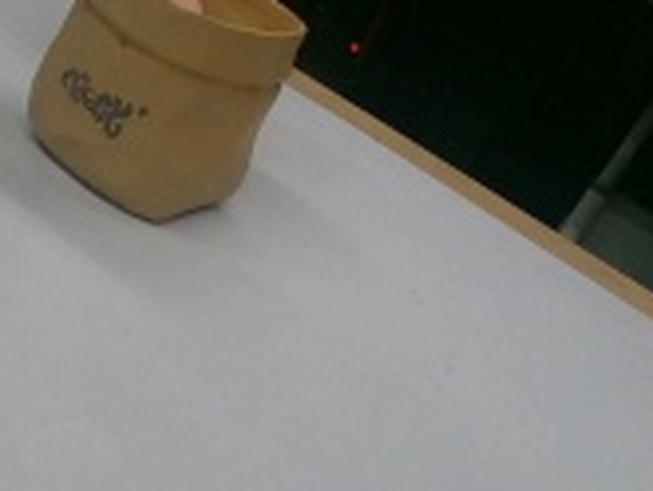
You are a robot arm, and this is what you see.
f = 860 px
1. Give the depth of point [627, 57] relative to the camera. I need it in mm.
About 1639 mm from the camera.
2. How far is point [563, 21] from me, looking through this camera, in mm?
Point [563, 21] sits about 1692 mm away.
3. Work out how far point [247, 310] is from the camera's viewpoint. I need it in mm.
Around 285 mm.
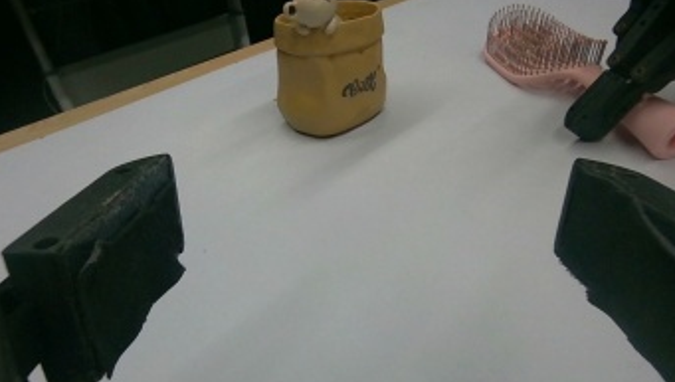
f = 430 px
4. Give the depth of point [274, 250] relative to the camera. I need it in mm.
About 223 mm from the camera.
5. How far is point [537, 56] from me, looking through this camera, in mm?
Point [537, 56] sits about 354 mm away.
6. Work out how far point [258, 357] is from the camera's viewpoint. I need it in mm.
Around 172 mm.
